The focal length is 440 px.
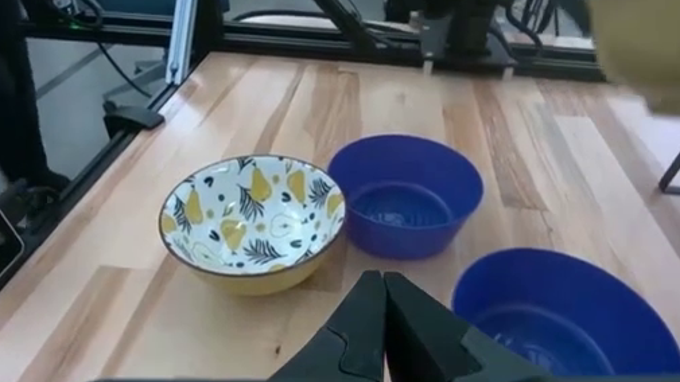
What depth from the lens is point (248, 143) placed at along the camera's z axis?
45.0 centimetres

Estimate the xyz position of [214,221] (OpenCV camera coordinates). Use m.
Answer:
(-0.091, 0.022, 0.318)

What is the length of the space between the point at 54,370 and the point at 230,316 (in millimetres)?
104

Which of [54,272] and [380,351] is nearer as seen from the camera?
[380,351]

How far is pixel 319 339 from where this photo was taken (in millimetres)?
69

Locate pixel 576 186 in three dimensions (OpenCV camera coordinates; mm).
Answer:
(224, -4, 414)

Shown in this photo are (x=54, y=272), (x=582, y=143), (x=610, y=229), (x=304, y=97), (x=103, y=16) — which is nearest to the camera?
(x=54, y=272)

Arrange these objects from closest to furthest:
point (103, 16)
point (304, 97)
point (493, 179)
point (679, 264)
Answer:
point (679, 264) < point (493, 179) < point (304, 97) < point (103, 16)

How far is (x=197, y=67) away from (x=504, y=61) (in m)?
0.410

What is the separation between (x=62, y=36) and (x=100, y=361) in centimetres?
58.0

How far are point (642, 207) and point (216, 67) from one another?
1.693 feet

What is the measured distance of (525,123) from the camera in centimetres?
50.7

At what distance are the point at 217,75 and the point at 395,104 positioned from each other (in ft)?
0.768

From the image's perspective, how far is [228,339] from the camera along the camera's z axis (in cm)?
27.1

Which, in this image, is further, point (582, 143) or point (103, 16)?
point (103, 16)

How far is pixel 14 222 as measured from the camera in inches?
12.06

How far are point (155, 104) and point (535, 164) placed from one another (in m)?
0.420

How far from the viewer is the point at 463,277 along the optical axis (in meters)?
0.258

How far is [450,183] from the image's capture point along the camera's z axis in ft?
1.211

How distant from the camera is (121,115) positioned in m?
0.463

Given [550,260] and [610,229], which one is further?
[610,229]

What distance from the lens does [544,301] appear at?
286 millimetres

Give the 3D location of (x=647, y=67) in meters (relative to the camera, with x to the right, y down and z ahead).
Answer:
(0.133, -0.053, 0.191)
